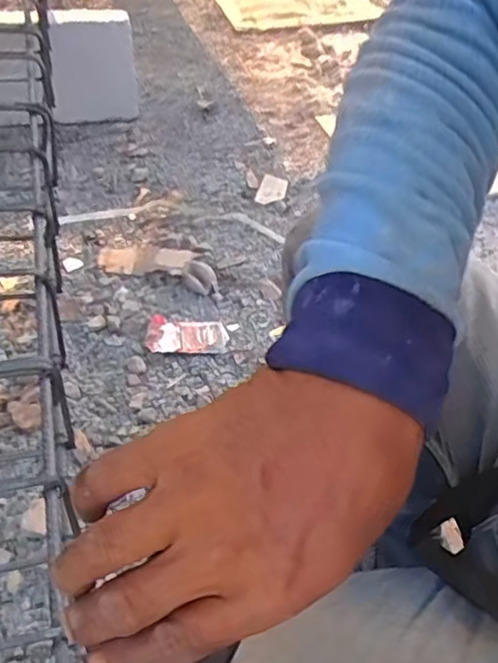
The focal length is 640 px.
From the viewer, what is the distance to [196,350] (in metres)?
1.018

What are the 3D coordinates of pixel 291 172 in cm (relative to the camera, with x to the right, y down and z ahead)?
(9.3, -32.1, 142.7)

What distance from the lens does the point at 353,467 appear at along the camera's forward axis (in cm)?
21.2

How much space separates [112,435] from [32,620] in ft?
0.901

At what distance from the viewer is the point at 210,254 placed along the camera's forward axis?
1.190m

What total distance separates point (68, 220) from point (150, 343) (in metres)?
0.373

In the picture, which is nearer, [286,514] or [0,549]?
[286,514]

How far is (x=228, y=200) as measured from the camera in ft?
4.418

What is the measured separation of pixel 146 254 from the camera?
1.194 meters

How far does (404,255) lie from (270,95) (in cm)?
155.4

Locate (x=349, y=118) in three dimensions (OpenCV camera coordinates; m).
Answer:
(0.044, -0.089, 0.295)

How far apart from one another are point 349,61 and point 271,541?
189.1 centimetres

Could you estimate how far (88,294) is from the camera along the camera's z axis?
3.626 feet

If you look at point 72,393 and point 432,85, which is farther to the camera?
point 72,393

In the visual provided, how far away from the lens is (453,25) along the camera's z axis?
0.296m

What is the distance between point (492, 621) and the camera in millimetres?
397

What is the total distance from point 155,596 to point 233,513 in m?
0.042

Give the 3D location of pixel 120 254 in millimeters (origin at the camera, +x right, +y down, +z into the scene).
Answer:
(-225, -126, 1181)

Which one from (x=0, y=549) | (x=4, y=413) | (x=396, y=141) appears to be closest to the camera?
(x=396, y=141)

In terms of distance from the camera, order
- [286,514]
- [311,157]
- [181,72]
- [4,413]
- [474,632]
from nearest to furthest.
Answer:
[286,514], [474,632], [4,413], [311,157], [181,72]

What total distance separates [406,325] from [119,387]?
77.8 centimetres

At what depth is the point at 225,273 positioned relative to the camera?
116.1 centimetres

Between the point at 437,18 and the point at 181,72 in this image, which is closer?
the point at 437,18
